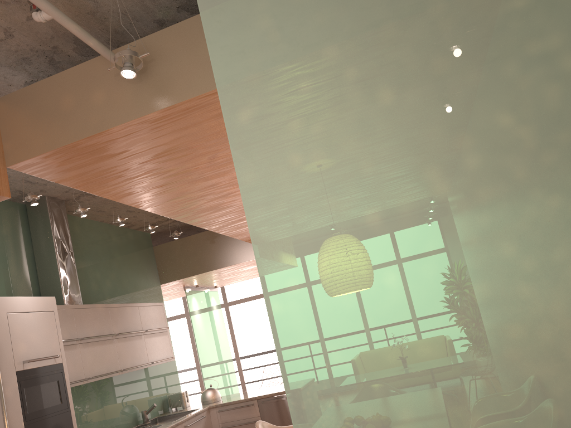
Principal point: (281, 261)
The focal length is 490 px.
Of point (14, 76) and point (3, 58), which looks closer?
point (3, 58)

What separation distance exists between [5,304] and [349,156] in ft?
10.7

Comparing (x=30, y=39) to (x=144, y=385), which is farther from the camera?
(x=144, y=385)

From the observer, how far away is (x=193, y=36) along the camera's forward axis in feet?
7.90

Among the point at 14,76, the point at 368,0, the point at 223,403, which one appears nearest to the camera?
the point at 368,0

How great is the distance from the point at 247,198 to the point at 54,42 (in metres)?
2.19

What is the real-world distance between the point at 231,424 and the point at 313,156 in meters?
5.35

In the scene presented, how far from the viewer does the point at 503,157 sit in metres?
1.00

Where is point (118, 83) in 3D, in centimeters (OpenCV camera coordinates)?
(-83, -91, 251)

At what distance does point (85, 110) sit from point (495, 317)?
91.1 inches

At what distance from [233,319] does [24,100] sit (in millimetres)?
9077

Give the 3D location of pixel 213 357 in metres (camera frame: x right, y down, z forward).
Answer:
(-1.15, 1.61, 8.26)

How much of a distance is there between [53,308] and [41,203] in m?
1.41

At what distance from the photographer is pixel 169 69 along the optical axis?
7.98 ft

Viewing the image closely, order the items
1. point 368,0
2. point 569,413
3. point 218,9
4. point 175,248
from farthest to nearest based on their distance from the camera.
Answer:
point 175,248, point 218,9, point 368,0, point 569,413

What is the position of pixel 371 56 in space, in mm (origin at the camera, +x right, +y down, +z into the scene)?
(199, -454, 1088)

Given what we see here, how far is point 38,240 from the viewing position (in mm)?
4820

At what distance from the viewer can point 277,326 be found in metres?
1.10

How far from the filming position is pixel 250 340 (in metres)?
11.3

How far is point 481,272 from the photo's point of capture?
3.27 ft

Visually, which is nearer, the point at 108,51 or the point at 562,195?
the point at 562,195

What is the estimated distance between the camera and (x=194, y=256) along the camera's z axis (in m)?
7.00

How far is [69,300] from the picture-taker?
188 inches
